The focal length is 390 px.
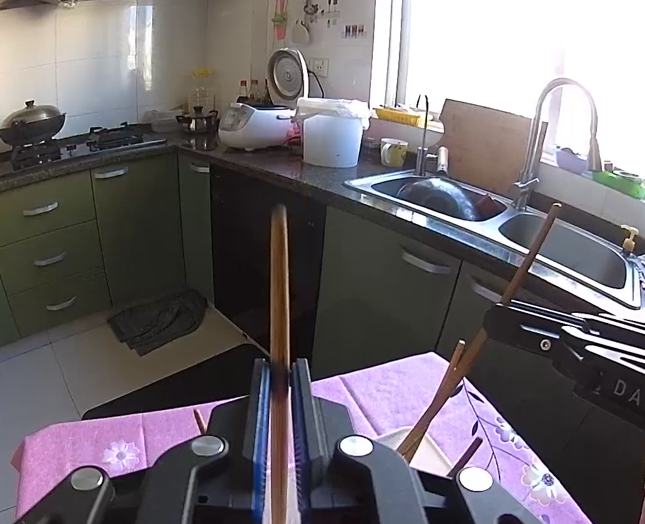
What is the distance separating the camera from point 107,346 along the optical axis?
147.4 centimetres

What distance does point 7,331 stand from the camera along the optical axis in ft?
4.001

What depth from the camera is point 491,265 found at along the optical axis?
723mm

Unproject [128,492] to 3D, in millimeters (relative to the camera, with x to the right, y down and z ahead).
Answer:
(-40, 50, 64)

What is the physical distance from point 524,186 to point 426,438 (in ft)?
2.659

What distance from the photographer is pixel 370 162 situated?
135.2 centimetres

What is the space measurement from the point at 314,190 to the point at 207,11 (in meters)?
1.648

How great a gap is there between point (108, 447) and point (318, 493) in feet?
1.296

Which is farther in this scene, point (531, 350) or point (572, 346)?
point (531, 350)

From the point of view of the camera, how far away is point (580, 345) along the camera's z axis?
0.420ft

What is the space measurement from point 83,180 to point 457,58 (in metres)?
1.539

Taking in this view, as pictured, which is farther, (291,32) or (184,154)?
(291,32)

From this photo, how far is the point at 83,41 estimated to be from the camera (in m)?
1.429

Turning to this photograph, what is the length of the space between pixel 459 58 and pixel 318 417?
1549 mm

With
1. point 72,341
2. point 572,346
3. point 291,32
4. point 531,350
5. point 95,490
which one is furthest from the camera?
point 291,32

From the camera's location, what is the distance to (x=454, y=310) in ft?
2.688

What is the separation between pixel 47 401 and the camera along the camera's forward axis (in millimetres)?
1124

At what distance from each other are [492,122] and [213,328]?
1.433m

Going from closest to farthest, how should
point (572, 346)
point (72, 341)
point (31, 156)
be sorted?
1. point (572, 346)
2. point (31, 156)
3. point (72, 341)

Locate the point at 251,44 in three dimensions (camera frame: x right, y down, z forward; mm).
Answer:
(-329, -1112, 1713)

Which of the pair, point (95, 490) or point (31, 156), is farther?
point (31, 156)

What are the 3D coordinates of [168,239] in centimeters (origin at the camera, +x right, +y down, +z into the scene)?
(-71.2, -11.0, 169.0)

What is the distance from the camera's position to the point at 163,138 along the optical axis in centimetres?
162.2
